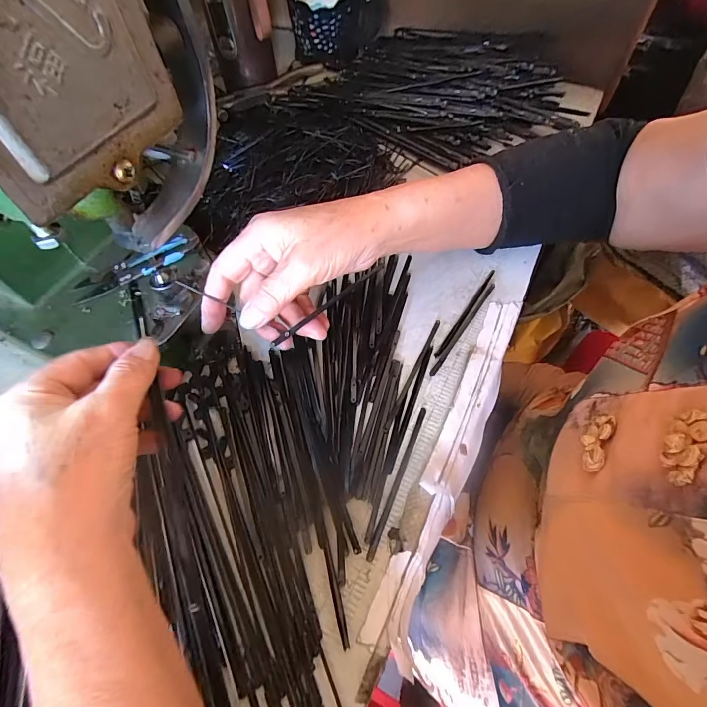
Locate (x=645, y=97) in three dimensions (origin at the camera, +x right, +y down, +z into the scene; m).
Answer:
(0.437, -0.382, 0.569)

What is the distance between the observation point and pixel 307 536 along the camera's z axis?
0.225 meters

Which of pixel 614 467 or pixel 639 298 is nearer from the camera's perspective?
pixel 614 467

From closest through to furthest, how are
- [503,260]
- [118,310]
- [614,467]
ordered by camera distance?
[614,467]
[118,310]
[503,260]

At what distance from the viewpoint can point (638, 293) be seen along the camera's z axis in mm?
543

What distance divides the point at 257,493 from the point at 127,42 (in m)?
0.230

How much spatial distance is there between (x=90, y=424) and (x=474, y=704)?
13.99 inches

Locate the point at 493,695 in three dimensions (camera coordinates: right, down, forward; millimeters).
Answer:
(110, 269, 299)

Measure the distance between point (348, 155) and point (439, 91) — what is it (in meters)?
0.134

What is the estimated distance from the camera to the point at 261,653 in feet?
0.650

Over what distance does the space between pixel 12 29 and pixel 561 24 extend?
0.543m

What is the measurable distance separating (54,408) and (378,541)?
0.591 ft

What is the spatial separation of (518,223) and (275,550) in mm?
287

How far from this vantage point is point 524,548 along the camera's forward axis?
28.5 cm

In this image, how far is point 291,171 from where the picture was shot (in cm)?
36.5

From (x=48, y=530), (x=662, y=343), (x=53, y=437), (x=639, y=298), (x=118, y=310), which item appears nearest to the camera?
(x=48, y=530)

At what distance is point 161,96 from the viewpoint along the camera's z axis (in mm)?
175

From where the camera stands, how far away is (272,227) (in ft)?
0.783

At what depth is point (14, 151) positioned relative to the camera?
0.441 feet

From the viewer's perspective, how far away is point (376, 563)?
8.62 inches

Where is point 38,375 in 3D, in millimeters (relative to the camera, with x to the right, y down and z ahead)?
(-150, 10, 182)

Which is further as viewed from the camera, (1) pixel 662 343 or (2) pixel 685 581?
(1) pixel 662 343
